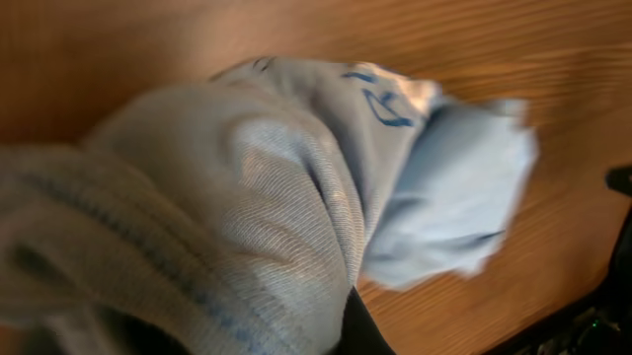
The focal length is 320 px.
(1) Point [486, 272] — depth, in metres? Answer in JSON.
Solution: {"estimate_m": 0.372}
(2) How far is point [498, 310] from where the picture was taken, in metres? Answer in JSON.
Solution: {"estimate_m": 0.406}
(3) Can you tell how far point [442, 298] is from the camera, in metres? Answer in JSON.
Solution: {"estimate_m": 0.355}
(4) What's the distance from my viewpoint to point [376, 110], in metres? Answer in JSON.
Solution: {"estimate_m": 0.180}
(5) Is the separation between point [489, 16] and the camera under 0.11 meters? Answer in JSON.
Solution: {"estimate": false}
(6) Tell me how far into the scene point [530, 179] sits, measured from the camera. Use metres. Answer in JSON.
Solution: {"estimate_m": 0.355}
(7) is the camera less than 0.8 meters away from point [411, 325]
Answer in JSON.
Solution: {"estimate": true}
